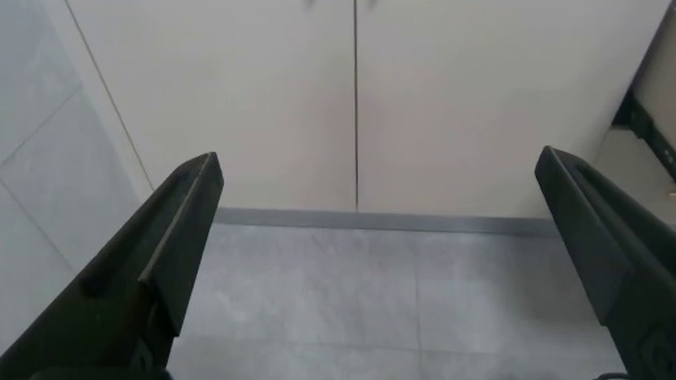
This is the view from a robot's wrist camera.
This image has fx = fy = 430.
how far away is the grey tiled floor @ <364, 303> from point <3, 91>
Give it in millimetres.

643 mm

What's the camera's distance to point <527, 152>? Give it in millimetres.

688 mm

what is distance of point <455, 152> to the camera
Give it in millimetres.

701 mm

